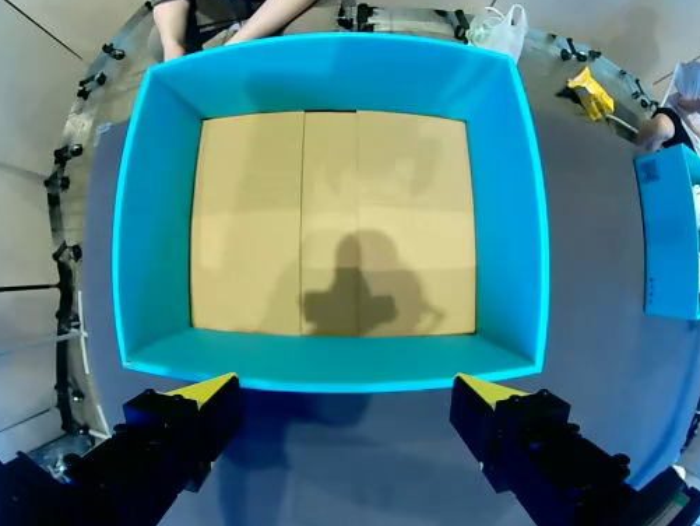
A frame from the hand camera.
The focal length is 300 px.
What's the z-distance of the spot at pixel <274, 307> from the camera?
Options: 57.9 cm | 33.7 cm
33.7 cm
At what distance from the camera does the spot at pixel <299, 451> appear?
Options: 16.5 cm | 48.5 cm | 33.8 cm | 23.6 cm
33.8 cm
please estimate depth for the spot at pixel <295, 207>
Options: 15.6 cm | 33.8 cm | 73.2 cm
33.8 cm
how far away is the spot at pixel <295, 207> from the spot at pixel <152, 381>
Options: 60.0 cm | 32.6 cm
32.6 cm
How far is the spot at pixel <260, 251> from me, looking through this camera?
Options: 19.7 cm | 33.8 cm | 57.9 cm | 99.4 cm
33.8 cm
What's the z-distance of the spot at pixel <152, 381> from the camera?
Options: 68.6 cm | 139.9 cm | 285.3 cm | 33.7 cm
33.7 cm
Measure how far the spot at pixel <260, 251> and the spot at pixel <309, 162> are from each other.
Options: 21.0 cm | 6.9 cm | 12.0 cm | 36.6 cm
12.0 cm
